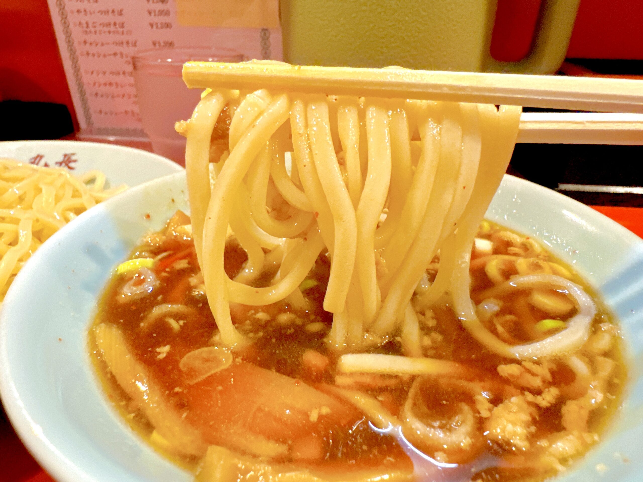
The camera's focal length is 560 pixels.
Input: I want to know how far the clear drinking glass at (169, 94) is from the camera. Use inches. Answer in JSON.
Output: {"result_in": 13.8}
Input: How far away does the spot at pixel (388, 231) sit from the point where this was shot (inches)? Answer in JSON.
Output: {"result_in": 7.5}
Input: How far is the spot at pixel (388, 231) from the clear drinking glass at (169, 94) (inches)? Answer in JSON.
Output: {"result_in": 8.6}
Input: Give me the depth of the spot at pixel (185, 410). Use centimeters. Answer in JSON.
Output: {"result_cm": 17.1}
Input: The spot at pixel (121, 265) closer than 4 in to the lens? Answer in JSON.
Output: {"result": false}
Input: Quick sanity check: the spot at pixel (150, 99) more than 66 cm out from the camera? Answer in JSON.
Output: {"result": false}
